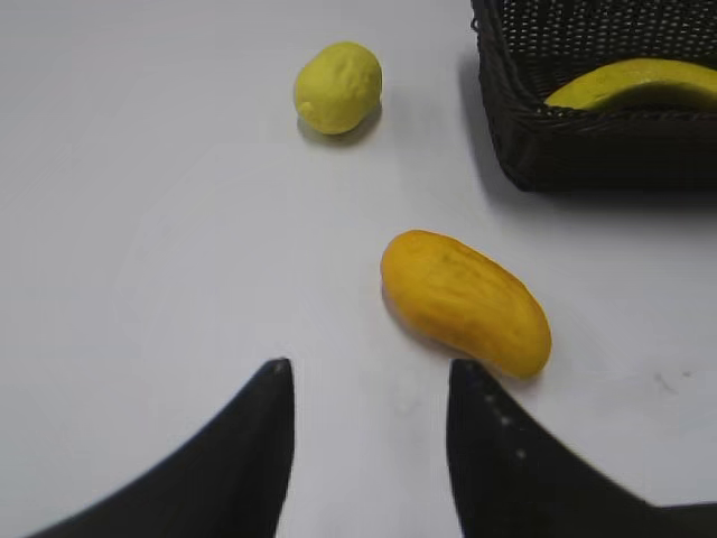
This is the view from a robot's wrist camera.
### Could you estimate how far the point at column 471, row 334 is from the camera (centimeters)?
~34 cm

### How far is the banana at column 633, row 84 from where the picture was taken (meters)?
~0.44 m

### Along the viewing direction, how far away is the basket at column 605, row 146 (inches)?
~15 in

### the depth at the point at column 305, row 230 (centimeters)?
~42 cm

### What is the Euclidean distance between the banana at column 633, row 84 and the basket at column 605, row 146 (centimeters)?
~11 cm

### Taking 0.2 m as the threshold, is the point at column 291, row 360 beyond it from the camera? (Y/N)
Y

